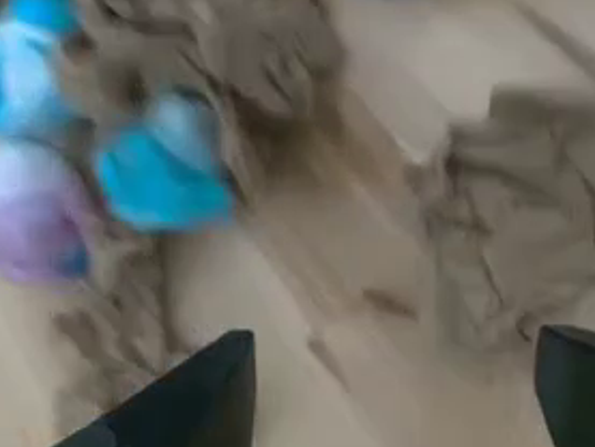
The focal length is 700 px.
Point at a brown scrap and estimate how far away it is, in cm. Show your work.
Pixel: (531, 220)
Edge pixels: (470, 123), (579, 296)
Apparent span = sqrt((579 - 470)^2 + (296 - 123)^2) = 204 px
Physical span: about 5.3 cm
Distance = focal length * physical span / apparent span = 700 * 5.3 / 204 = 18.2 cm
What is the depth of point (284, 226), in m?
0.21
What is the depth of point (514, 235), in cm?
18.3
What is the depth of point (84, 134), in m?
0.22
